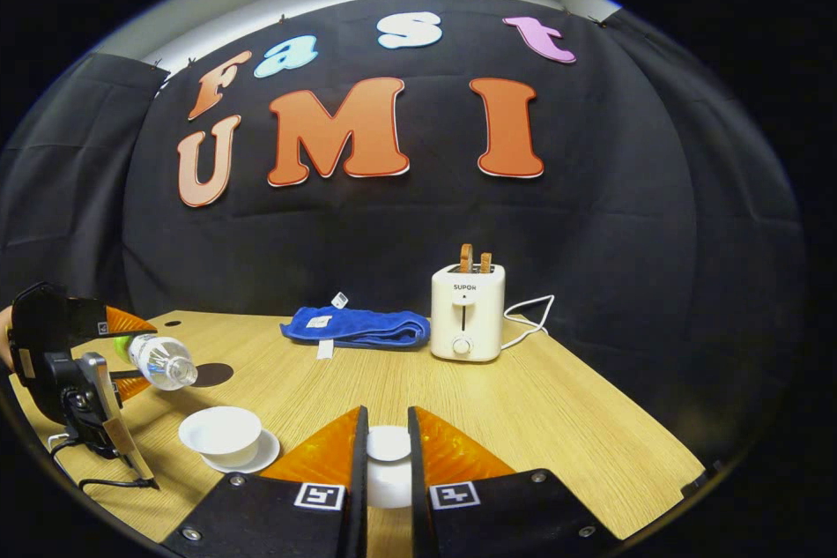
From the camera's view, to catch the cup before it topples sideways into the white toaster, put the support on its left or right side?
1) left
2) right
2) right
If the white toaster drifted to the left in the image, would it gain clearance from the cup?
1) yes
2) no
2) no
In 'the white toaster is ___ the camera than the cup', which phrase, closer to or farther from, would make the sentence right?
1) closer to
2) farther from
2) farther from
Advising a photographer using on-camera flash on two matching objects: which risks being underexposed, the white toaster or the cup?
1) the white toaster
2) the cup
1) the white toaster
